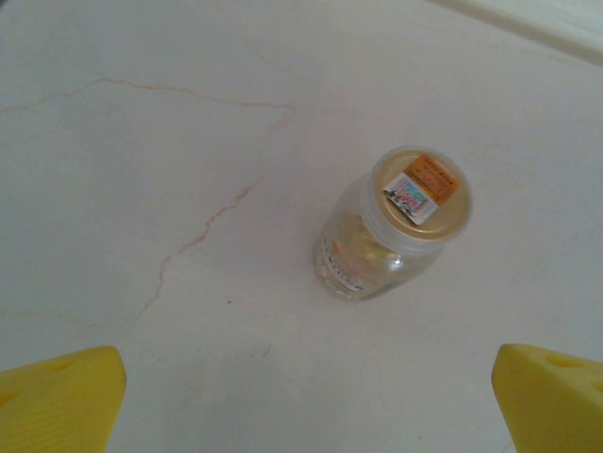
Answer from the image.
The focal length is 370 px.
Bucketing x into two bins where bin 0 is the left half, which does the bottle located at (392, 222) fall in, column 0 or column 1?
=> Column 1.
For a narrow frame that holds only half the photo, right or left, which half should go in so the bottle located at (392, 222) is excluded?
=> Left.
